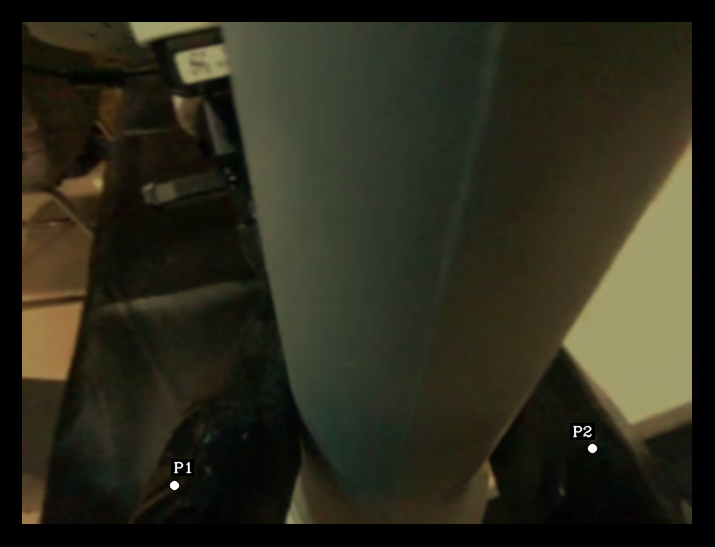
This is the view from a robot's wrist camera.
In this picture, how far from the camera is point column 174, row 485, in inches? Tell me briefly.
Roughly 2.3 in from the viewpoint.
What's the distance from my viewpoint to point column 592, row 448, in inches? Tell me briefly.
Looks like 2.5 in.
